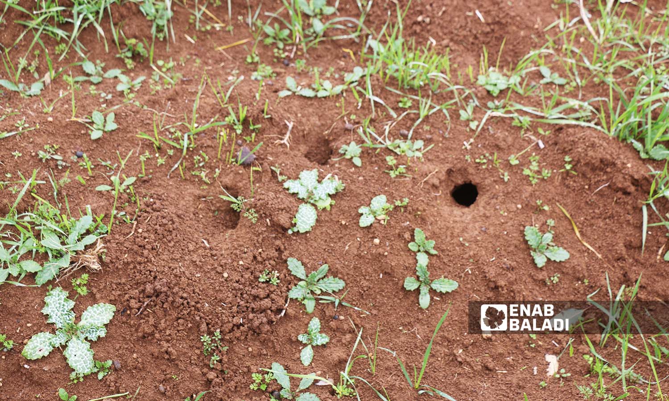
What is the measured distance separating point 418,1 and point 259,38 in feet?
3.44

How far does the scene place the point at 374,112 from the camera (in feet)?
9.23

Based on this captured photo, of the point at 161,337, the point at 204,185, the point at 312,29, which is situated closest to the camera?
the point at 161,337

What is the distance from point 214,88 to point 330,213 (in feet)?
3.30

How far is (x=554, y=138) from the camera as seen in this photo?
2760mm

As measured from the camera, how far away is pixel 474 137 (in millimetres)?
2773

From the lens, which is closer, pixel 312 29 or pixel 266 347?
pixel 266 347

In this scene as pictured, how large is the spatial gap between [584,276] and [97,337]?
224 centimetres

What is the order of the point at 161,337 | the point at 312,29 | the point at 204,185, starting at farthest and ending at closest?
1. the point at 312,29
2. the point at 204,185
3. the point at 161,337

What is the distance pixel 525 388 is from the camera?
219 centimetres

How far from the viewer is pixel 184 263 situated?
7.55 ft

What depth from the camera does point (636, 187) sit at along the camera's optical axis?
2594 mm

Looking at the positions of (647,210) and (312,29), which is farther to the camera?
(312,29)

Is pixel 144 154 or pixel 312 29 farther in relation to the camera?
pixel 312 29

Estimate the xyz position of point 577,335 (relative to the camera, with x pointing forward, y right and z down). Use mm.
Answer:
(2330, 1125, 626)

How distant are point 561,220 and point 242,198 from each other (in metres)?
1.61

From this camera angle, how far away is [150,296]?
7.29 ft

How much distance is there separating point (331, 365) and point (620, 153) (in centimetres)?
184

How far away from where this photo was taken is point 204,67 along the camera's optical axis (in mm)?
2945

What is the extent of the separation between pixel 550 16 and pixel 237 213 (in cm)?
237

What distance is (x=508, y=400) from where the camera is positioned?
215 centimetres

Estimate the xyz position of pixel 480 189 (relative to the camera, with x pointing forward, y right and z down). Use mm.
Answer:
(2672, 772, -58)

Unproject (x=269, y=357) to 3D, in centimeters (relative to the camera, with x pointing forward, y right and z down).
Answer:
(219, -28, 68)
